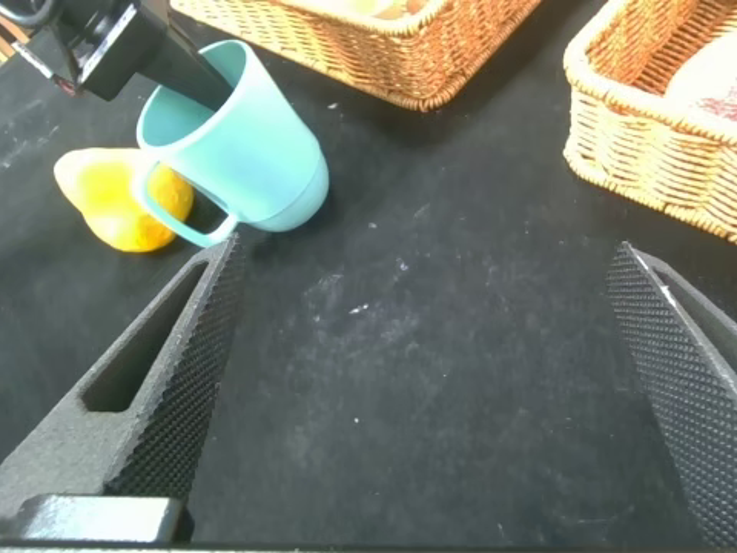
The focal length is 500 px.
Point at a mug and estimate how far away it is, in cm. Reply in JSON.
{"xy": [244, 151], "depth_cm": 26.6}
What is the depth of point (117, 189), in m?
0.323
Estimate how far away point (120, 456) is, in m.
0.071
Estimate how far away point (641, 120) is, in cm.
22.9
